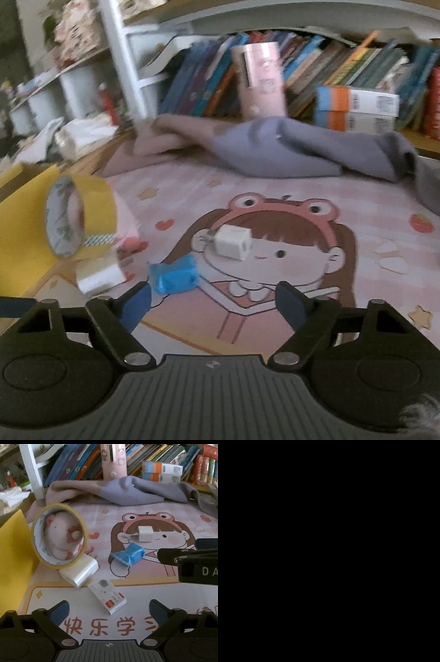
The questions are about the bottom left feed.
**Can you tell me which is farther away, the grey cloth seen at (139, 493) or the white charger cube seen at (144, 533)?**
the grey cloth

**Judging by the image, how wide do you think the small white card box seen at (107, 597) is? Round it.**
1 inch

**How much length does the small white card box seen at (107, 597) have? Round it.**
2 inches

